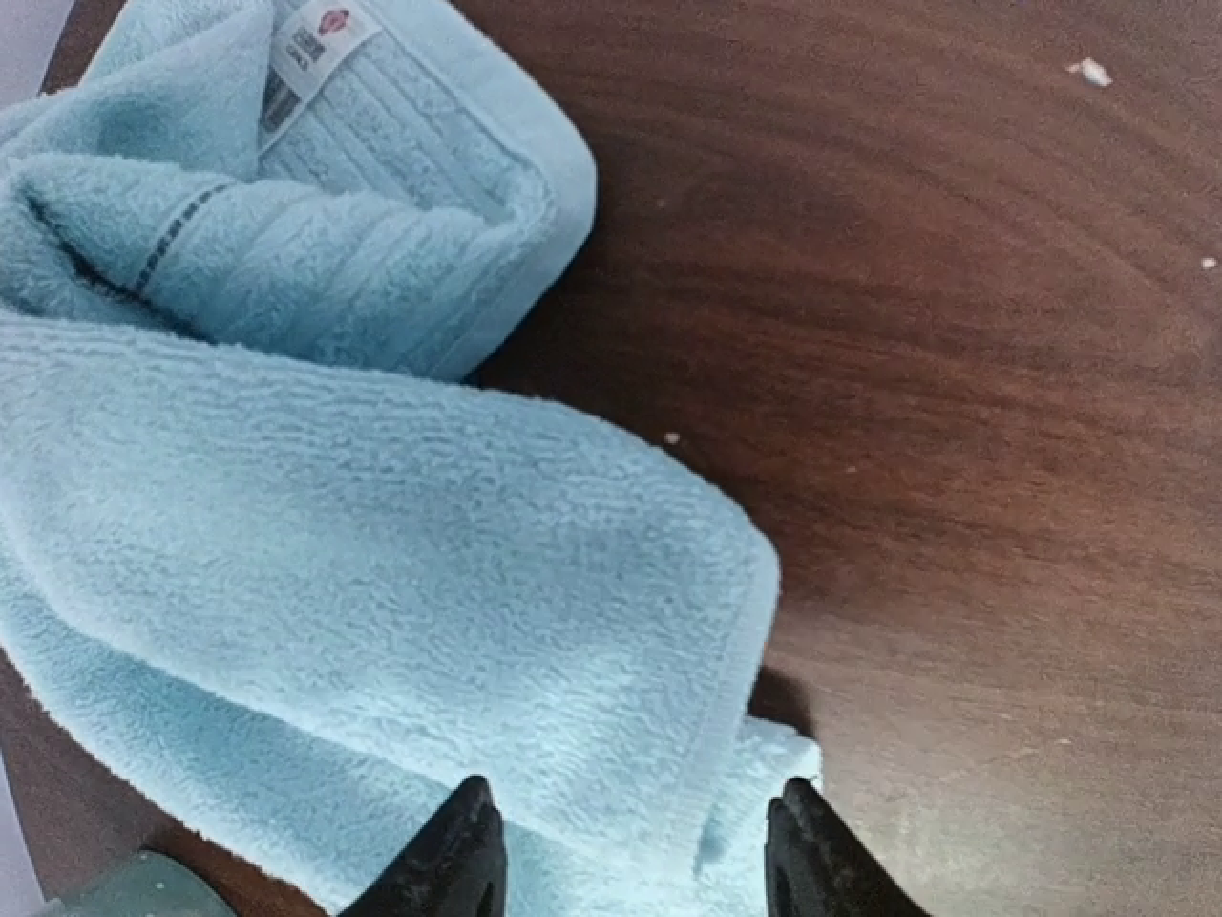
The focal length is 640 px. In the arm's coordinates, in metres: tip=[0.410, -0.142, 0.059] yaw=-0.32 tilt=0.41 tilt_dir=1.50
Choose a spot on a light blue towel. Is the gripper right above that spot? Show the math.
Light blue towel: pixel (316, 587)
Spot straight below the gripper: (639, 789)
Gap right in the image ≈ -0.051 m
Gap up in the image ≈ 0.036 m
Image right, in the arm's axes = (cos(yaw), sin(yaw)) = (cos(-0.32), sin(-0.32)) = (0.949, -0.315)
Image up, in the arm's axes = (-sin(yaw), cos(yaw)) = (0.315, 0.949)
Move = gap right · image right + gap up · image up = -0.051 · (0.949, -0.315) + 0.036 · (0.315, 0.949) = (-0.037, 0.050) m
Goal = tip + move = (0.410, -0.142) + (-0.037, 0.050) = (0.373, -0.092) m
Distance to move = √((-0.037)² + 0.050²) = 0.062 m
Lined up (within 0.02 m)? 0.062 ≥ 0.02, so no
